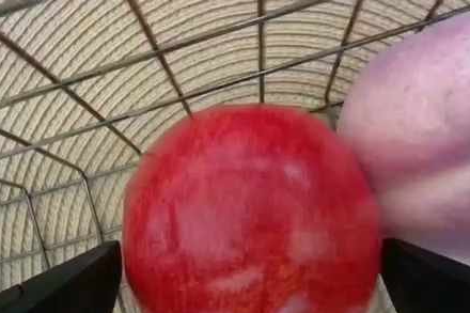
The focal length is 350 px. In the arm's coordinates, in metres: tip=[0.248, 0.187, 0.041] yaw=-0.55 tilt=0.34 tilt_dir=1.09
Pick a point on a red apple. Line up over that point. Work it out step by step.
Red apple: at (248, 230)
Where the gripper would land: (250, 256)
Gap right in the picture ≈ -0.002 m
Gap up in the picture ≈ 0.011 m
Picture right, in the arm's axes = (cos(yaw), sin(yaw)) = (cos(-0.55), sin(-0.55)) = (0.853, -0.523)
Picture up, in the arm's axes = (-sin(yaw), cos(yaw)) = (0.523, 0.853)
Move = gap right × picture right + gap up × picture up = -0.002 × (0.853, -0.523) + 0.011 × (0.523, 0.853) = (0.004, 0.010) m
New position = tip + move = (0.248, 0.187) + (0.004, 0.010) = (0.252, 0.197) m
Length of the move = √(0.004² + 0.010²) = 0.011 m
Lined up to begin with (within 0.02 m)? 0.011 < 0.02, so yes
